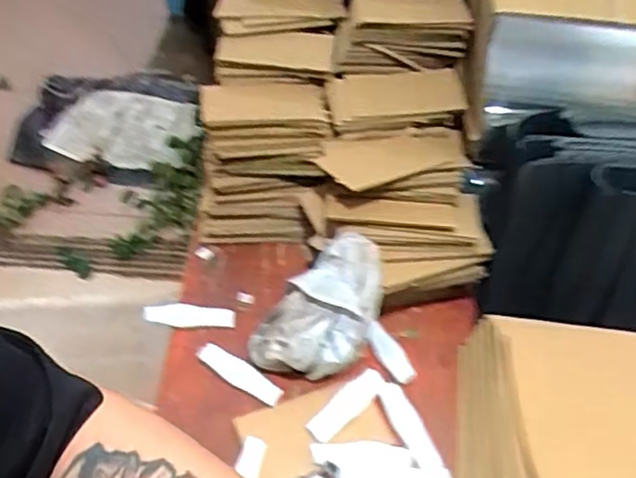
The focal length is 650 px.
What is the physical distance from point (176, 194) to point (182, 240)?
0.673 ft

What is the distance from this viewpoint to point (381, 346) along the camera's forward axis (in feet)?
2.263

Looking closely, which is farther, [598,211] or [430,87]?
[430,87]

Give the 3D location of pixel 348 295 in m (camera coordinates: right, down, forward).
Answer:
(0.031, 0.056, 0.649)

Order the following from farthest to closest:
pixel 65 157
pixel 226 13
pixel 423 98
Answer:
pixel 65 157
pixel 226 13
pixel 423 98

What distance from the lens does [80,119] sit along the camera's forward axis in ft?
7.779

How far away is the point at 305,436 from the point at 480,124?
0.389 metres

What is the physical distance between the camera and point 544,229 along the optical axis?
0.664m

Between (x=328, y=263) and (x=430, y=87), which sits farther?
(x=430, y=87)

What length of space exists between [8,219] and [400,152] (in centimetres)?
163.0

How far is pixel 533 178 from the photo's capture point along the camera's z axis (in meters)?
0.628

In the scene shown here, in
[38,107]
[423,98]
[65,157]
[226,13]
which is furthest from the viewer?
[38,107]

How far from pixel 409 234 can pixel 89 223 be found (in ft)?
4.990

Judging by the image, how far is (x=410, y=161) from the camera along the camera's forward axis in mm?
726

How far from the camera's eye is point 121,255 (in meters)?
1.884

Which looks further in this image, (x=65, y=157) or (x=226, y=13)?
(x=65, y=157)

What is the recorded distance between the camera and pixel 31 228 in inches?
78.63

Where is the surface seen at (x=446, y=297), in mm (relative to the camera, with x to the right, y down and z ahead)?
(150, 68, 755)

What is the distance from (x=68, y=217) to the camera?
2031 mm

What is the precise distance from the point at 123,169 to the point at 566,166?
1.744m

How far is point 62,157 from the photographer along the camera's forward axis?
2.181 m

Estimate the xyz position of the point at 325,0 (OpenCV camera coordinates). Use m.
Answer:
(0.010, -0.330, 0.898)

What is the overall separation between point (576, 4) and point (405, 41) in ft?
0.890
